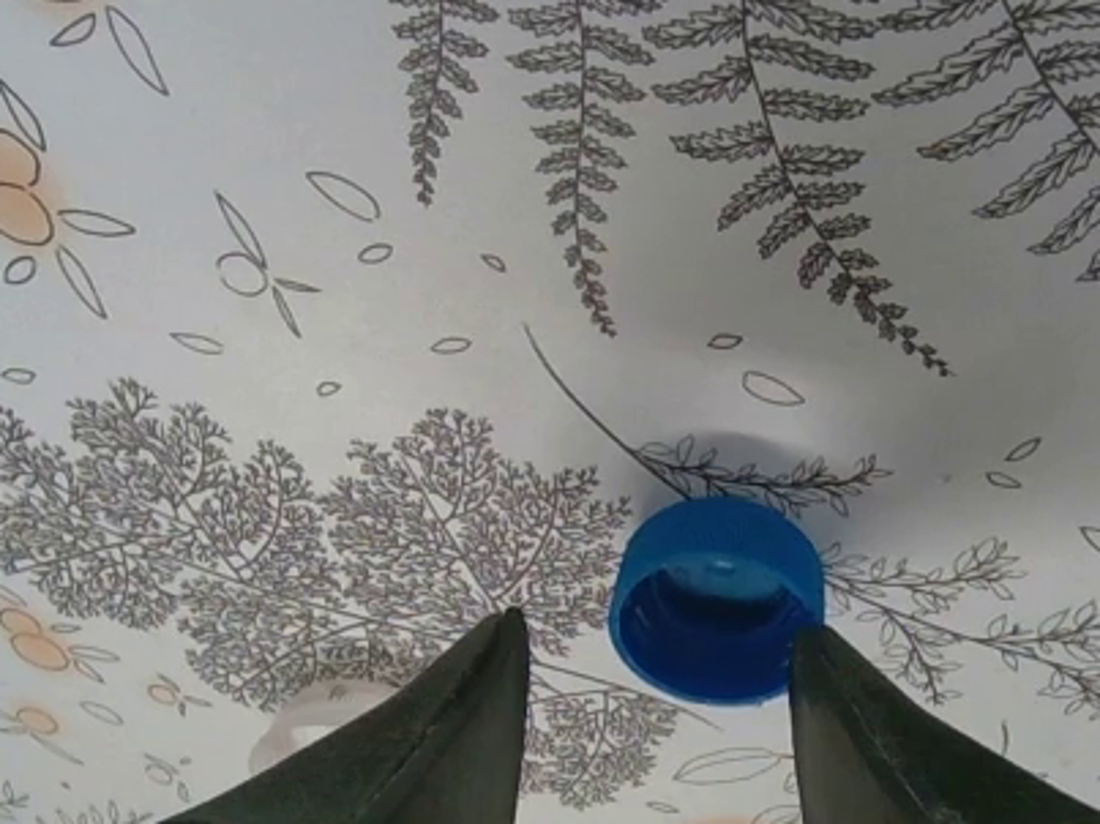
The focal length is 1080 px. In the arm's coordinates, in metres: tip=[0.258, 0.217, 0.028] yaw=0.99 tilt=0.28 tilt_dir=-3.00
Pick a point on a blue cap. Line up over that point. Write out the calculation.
Blue cap: at (719, 596)
Spot straight below the gripper: (676, 572)
Gap right in the image: about 0.007 m
Gap up in the image: about -0.005 m
Image right, in the arm's axes = (cos(yaw), sin(yaw)) = (cos(0.99), sin(0.99)) = (0.549, 0.836)
Image up, in the arm's axes = (-sin(yaw), cos(yaw)) = (-0.836, 0.549)
Move = gap right * image right + gap up * image up = 0.007 * (0.549, 0.836) + (-0.005) * (-0.836, 0.549) = (0.008, 0.003) m
Target = tip + move = (0.258, 0.217) + (0.008, 0.003) = (0.266, 0.220) m
Length of the move = sqrt(0.008^2 + 0.003^2) = 0.009 m
Already lined up (within 0.02 m)? 0.009 < 0.02, so yes
